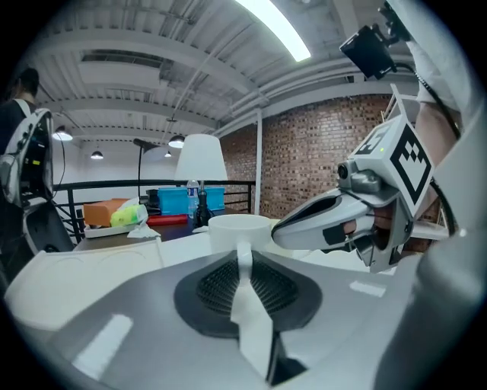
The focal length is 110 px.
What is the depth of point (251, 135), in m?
2.535
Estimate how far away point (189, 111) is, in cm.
272.3
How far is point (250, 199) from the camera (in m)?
2.405
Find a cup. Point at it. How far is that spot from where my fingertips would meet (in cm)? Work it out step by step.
Where the fingertips would meet: at (250, 247), depth ~ 11.0 cm
Cup: at (229, 231), depth ~ 11.7 cm
Ahead = object depth - fingertip depth = 11.7 - 11.0 = 0.7 cm
Right of the fingertips ~ -2.2 cm
Down from the fingertips ~ -1.5 cm
Straight-line distance = sqrt(ahead**2 + right**2 + down**2) = sqrt(0.7**2 + (-2.2)**2 + (-1.5)**2) = 2.8 cm
